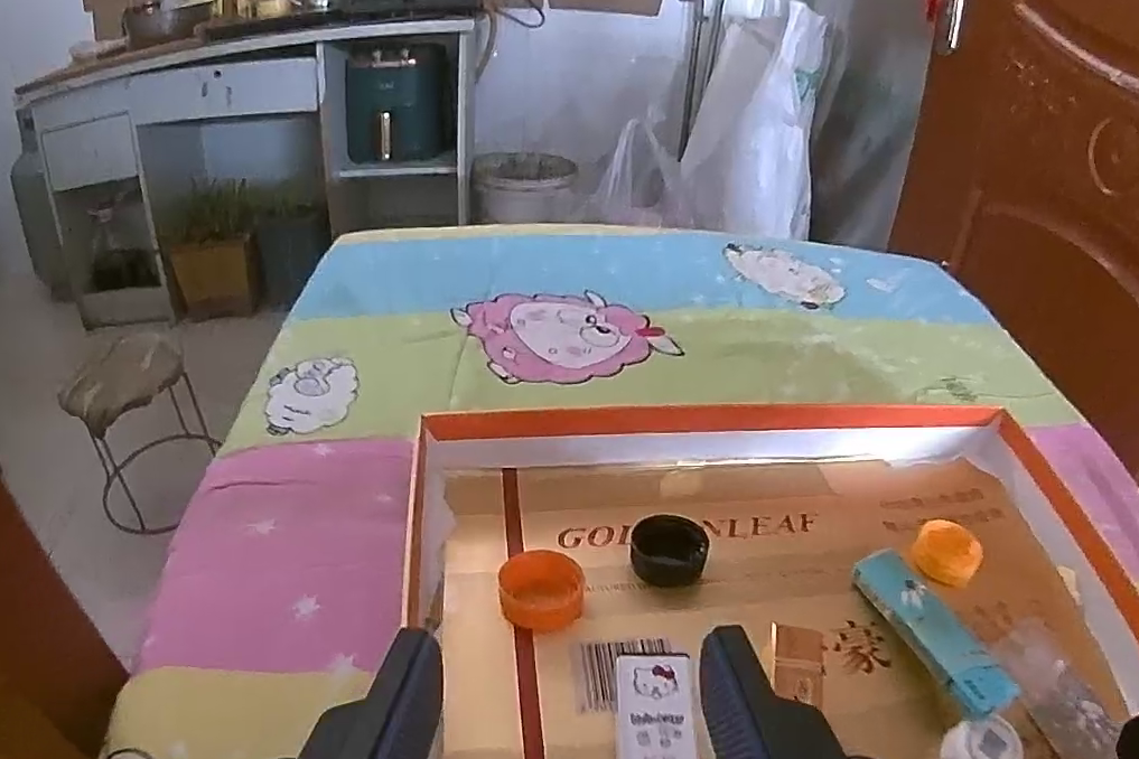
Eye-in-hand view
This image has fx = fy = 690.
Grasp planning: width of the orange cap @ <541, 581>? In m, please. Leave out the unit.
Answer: 0.030
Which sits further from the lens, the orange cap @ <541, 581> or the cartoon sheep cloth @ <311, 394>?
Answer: cartoon sheep cloth
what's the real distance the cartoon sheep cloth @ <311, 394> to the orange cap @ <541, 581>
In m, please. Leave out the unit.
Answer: 0.182
